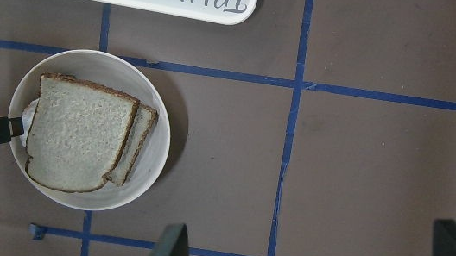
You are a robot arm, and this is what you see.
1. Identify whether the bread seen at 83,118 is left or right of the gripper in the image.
Left for the bread seen at 83,118.
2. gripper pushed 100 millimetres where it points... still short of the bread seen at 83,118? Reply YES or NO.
YES
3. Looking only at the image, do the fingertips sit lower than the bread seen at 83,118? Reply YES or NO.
YES.
